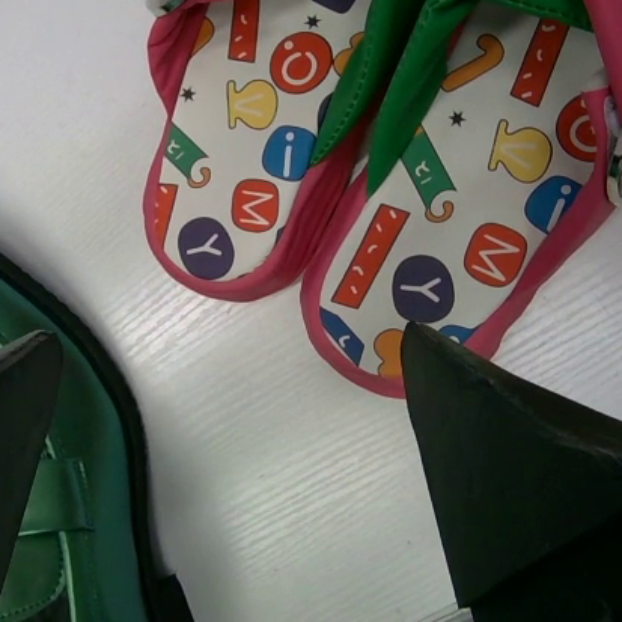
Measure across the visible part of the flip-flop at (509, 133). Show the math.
Physical size: about 8.2 cm
Endpoints: (401, 60), (615, 206)
Apparent size = sqrt((615 - 401)^2 + (206 - 60)^2) = 259 px
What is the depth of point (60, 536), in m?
0.246
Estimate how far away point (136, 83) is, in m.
0.299
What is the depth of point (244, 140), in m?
0.247
